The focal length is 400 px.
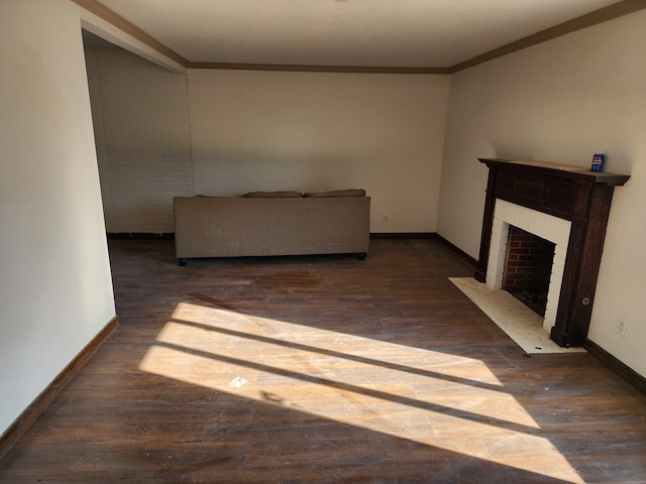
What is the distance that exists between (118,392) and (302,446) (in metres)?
1.17

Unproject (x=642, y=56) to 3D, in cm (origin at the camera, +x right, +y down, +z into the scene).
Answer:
(195, -113, 246)

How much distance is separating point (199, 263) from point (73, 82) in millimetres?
2505

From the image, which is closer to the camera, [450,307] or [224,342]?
[224,342]

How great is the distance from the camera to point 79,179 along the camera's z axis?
2.60 metres

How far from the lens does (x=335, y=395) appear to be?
2.36 m

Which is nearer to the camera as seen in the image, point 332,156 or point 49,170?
point 49,170

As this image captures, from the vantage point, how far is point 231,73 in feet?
17.6

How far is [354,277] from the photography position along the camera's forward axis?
4.29 m

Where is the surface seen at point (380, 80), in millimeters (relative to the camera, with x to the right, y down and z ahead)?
(773, -2195, 5477)

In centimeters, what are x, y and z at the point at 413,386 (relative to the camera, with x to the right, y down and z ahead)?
(55, 88, 245)

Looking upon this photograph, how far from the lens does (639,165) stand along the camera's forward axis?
2.48m

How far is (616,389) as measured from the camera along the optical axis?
244cm

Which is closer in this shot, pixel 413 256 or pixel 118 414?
pixel 118 414

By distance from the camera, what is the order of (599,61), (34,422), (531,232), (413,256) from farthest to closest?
(413,256) > (531,232) > (599,61) > (34,422)

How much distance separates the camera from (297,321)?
129 inches

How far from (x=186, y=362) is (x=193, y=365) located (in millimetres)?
69

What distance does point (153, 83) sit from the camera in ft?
17.3

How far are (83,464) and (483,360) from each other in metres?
2.38

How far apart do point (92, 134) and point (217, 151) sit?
114 inches

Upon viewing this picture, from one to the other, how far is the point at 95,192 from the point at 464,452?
2.79 m

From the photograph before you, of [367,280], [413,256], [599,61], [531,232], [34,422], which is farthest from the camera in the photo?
[413,256]

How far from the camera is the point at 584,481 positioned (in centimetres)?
179
